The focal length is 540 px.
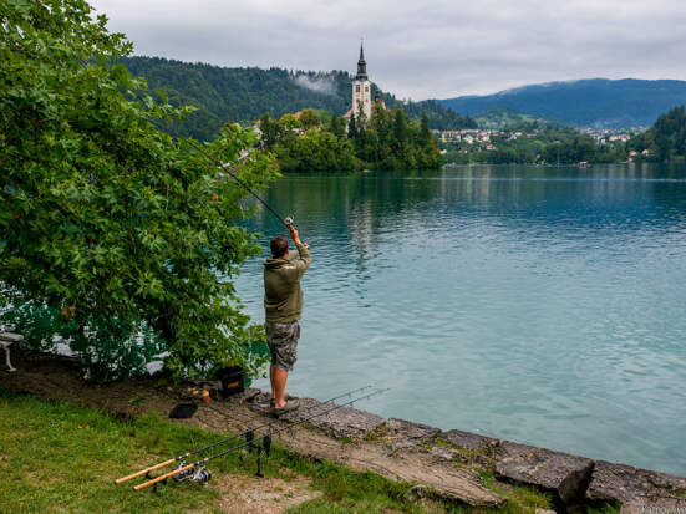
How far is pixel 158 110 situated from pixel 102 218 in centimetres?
226

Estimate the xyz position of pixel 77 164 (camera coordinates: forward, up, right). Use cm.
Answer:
(987, 167, -480)

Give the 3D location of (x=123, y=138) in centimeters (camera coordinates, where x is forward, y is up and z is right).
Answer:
(1008, 219, -406)

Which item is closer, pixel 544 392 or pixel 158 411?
pixel 158 411

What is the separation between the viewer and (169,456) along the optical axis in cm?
775

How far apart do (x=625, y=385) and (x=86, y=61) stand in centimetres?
1572

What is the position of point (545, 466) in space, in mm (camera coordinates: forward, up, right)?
(8183, -3204, 3109)

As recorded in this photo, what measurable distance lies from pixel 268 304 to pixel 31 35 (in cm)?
638

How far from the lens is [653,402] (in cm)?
1405

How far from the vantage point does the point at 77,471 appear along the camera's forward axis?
22.8 ft

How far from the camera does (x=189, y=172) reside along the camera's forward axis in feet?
35.1

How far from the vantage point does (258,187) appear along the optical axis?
37.1 ft

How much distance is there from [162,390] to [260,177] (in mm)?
4733

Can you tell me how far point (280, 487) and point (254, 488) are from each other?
35cm

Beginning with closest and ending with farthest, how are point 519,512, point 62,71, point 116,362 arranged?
point 519,512 < point 62,71 < point 116,362

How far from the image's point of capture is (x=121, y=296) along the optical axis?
9.69 m

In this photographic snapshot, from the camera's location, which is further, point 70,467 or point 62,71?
point 62,71

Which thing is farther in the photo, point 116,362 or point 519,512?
point 116,362

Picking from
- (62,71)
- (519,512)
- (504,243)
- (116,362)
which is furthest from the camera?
(504,243)

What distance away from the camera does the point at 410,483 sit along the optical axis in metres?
7.38

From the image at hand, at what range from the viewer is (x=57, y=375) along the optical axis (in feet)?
37.2

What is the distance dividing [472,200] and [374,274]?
45.9 metres

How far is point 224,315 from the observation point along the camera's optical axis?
1194cm
